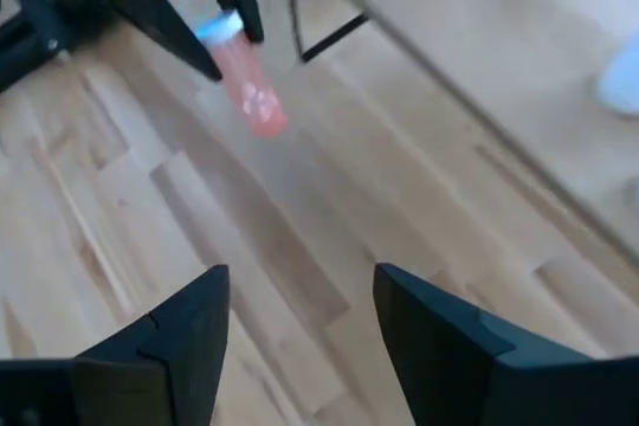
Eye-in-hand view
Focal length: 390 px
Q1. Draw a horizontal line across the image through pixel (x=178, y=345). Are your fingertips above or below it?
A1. Above

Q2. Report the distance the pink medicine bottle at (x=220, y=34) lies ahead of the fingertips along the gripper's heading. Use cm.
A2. Approximately 11.8 centimetres

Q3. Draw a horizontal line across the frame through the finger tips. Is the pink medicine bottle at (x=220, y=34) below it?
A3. No

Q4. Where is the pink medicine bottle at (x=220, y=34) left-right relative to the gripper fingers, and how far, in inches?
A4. 1.5 inches left

